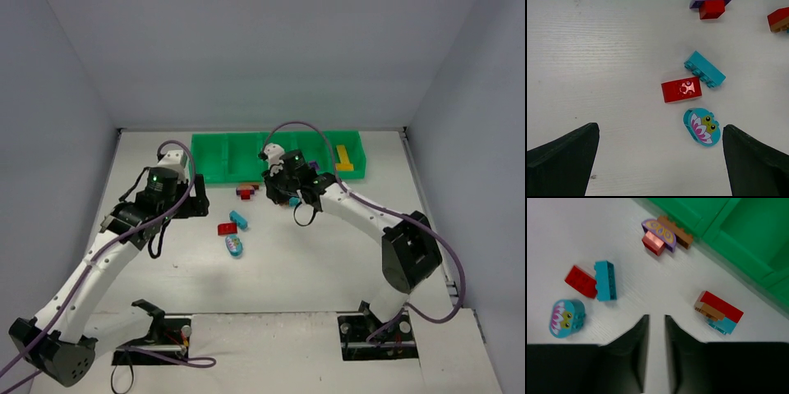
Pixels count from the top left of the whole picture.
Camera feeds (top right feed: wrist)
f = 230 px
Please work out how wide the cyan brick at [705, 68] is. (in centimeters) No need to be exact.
I'd put it at 3 centimeters.
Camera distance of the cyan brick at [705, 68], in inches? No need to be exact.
Estimated at 14 inches.
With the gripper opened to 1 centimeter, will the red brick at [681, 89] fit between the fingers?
no
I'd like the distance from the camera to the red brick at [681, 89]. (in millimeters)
354 millimeters, roughly.
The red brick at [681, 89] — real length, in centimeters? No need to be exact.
Best guess, 6 centimeters.
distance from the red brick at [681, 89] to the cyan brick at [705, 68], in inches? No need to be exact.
Estimated: 2 inches.
